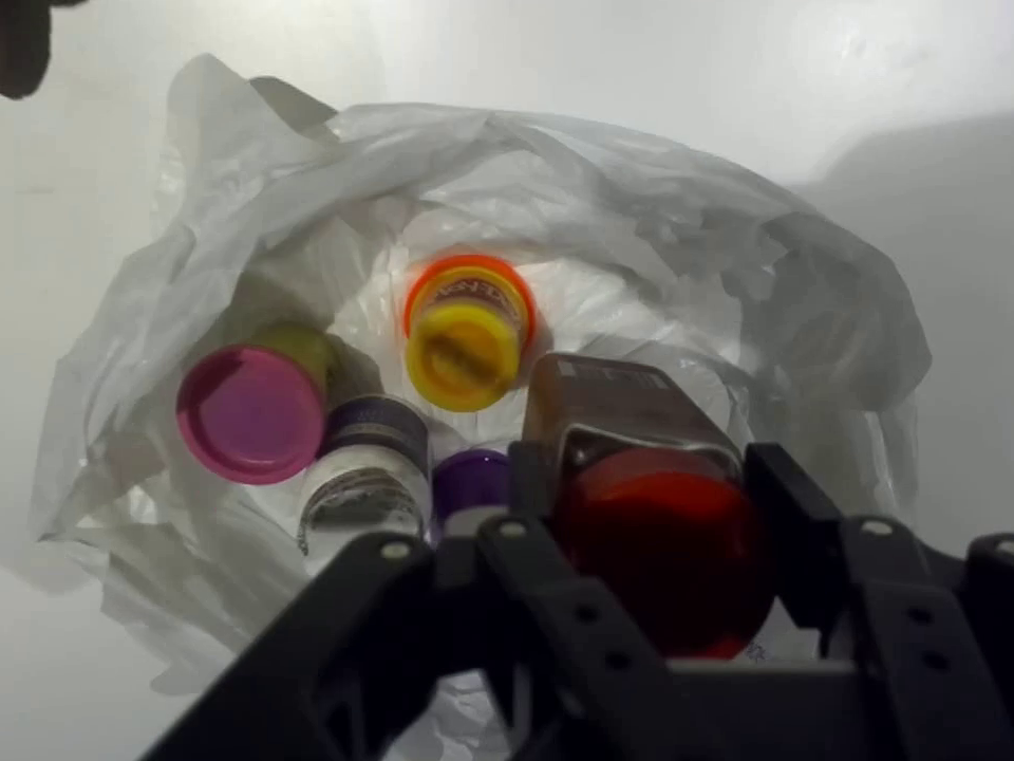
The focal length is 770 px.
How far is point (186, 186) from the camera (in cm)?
28.7
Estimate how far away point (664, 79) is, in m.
0.278
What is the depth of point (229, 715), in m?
0.086
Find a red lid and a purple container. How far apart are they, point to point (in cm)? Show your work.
Red lid: pixel (660, 532), depth ≈ 14.4 cm
Purple container: pixel (473, 471), depth ≈ 31.4 cm
Difference across the image ≈ 4.3 cm
Depth difference = 31.4 − 14.4 = 17.0 cm
Straight-line distance = √(difference across the image² + depth difference²) = √(4.3² + 17.0²) = 17.5 cm
